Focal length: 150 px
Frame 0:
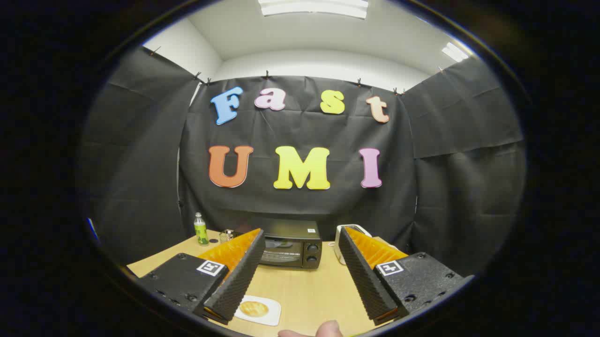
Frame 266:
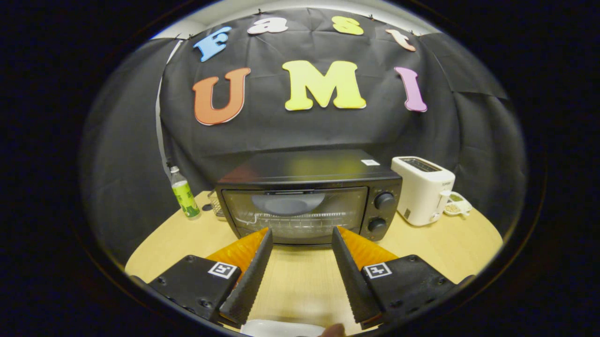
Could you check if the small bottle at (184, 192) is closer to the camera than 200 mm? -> no
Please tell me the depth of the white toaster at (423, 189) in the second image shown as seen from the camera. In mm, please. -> 265
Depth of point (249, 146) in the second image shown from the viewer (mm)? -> 598
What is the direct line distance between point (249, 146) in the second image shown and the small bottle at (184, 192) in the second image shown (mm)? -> 337
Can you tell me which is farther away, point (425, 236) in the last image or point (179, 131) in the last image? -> point (179, 131) in the last image
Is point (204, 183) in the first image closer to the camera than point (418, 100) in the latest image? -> no
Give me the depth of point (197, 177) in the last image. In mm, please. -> 654
